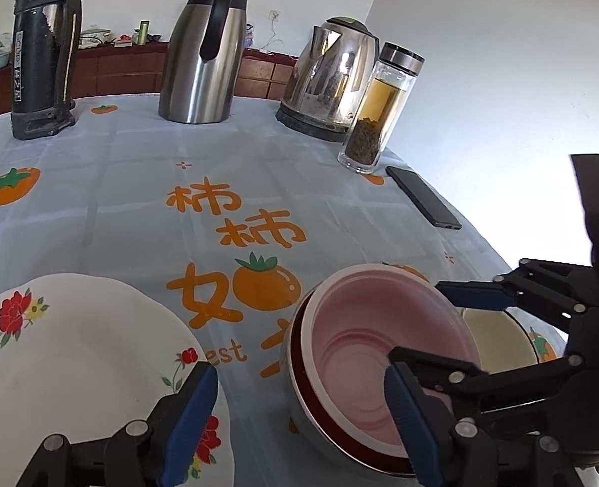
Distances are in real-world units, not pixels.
The point at (91, 438) and the point at (183, 64) are 49.5 cm apart.
Going straight from the point at (392, 434) to the point at (403, 416) covers 9.2 cm.
In the depth comparison of the point at (392, 434) and the point at (183, 64), the closer one is the point at (392, 434).
As the crow flies, the point at (446, 451) to the point at (302, 425) is 8.2 cm.
